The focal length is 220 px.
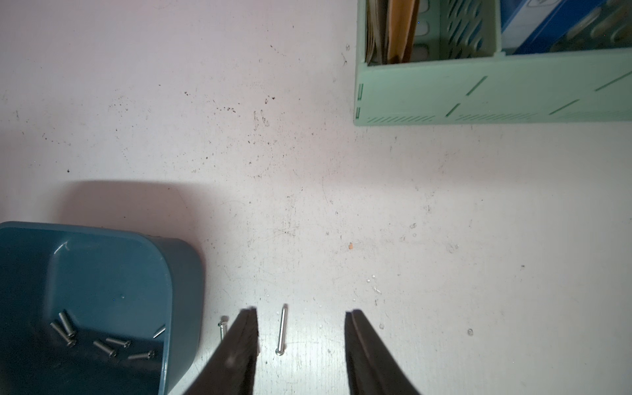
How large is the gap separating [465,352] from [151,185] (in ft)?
1.25

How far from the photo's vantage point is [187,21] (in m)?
0.29

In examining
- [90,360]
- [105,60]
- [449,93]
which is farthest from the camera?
[105,60]

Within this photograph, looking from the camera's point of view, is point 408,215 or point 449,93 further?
point 408,215

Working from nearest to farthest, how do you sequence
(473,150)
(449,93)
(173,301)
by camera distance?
(449,93) → (173,301) → (473,150)

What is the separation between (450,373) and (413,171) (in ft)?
0.59

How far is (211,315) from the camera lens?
251mm

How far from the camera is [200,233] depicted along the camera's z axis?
262 mm

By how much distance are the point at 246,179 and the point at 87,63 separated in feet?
0.98

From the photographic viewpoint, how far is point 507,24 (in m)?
0.14

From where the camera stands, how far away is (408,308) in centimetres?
21.7

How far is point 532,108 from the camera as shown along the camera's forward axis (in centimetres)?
18.3

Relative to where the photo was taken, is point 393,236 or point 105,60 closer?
point 393,236

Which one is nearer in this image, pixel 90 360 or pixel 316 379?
pixel 316 379

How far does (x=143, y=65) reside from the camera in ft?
0.98

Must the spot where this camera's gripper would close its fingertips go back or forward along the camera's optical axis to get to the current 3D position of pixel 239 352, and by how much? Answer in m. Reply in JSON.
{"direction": "back", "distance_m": 0.023}

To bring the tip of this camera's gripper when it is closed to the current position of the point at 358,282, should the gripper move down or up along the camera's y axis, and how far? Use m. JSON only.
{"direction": "down", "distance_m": 0.031}

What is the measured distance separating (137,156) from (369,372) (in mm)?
340

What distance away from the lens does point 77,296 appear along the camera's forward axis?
0.28 metres

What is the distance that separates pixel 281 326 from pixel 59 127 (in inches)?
15.86

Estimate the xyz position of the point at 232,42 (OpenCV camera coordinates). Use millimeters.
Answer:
(-92, -181, 278)

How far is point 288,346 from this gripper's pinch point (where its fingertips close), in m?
0.17

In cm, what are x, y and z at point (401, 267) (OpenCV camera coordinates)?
(9.6, 6.5, 22.1)

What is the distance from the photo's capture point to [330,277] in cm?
23.2

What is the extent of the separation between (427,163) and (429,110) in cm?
5.1

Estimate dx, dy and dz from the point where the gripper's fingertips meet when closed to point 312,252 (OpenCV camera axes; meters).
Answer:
(0.006, 0.005, 0.142)

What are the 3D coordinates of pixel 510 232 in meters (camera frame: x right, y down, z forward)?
(0.193, 0.031, 0.207)
